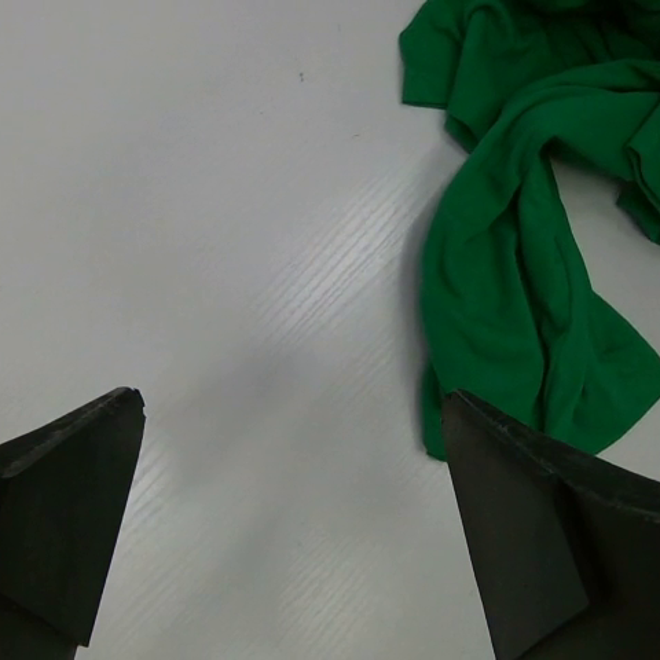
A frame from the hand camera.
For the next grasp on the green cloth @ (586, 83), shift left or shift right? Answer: Right.
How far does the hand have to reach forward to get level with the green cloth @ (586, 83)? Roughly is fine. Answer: 0.24 meters.
